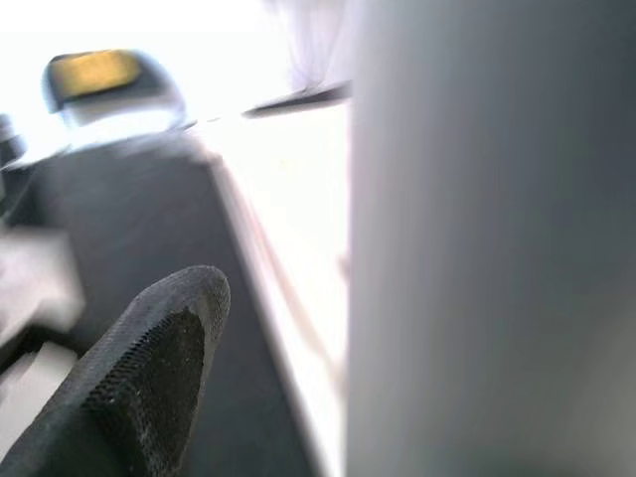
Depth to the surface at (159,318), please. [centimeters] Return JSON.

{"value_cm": 7.1}

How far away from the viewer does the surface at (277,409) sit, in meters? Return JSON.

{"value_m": 0.217}

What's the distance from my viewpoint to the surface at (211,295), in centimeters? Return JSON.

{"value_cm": 8.7}

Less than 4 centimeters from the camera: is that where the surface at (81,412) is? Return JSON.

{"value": false}

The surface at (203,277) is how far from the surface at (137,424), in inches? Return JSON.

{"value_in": 1.4}

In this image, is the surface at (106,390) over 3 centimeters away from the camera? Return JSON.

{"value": true}

